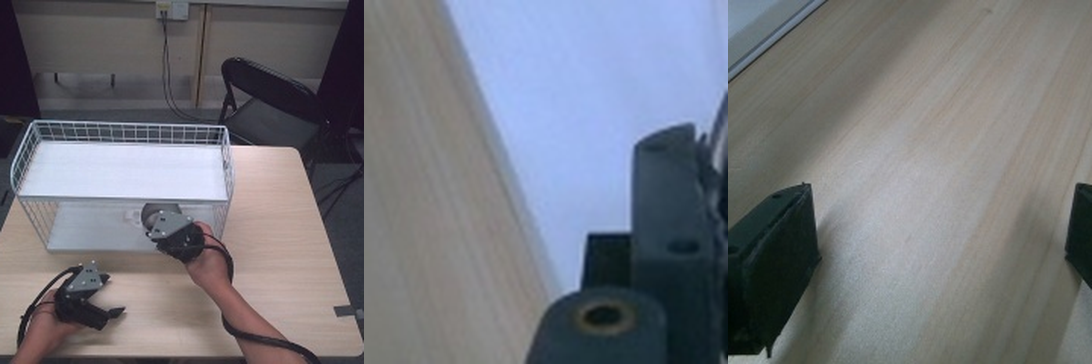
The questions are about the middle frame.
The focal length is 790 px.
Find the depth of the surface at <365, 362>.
18.8 centimeters
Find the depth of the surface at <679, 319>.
7.7 centimeters
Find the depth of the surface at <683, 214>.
8.4 centimeters
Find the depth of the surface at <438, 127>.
22.3 centimeters
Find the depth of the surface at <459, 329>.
19.6 centimeters
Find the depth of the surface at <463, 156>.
22.0 centimeters
